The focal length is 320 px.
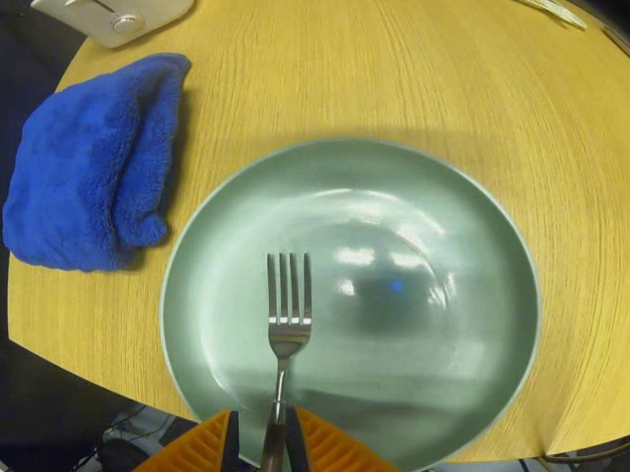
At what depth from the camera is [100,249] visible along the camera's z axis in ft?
0.512

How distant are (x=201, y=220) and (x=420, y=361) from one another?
148mm

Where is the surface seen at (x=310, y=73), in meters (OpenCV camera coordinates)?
(0.002, -0.141, 0.217)

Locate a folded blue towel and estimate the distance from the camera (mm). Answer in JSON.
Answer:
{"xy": [92, 170], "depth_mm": 150}

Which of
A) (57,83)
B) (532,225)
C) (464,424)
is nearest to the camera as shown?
(464,424)

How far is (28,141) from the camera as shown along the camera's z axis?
174 millimetres

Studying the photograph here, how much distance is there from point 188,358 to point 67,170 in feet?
0.504

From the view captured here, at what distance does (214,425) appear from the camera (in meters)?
0.106

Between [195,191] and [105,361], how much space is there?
162mm

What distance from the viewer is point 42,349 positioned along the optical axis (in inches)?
8.15

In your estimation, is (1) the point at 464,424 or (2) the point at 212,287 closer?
(1) the point at 464,424

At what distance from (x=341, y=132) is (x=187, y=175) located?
11.2 cm

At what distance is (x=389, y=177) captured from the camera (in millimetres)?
171

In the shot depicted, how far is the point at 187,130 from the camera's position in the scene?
8.96 inches

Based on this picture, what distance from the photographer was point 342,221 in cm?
18.1

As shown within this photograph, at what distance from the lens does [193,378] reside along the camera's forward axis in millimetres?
158

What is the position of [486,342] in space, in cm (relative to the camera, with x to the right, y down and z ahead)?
(9.2, 5.8, 14.5)

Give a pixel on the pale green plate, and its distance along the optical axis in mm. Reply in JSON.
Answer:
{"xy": [462, 215], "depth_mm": 158}

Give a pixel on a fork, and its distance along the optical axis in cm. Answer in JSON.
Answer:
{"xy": [288, 314], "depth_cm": 17.0}
